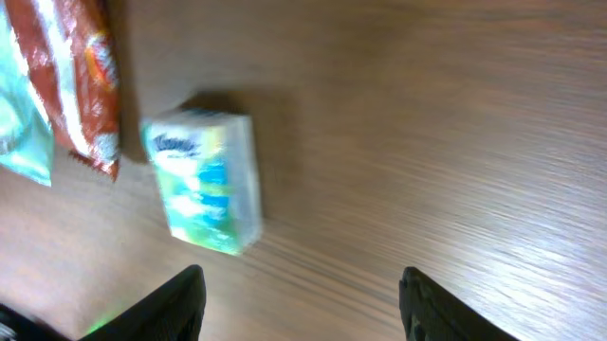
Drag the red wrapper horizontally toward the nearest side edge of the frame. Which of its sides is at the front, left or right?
left
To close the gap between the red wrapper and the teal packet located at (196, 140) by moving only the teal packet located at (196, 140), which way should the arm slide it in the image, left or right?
left
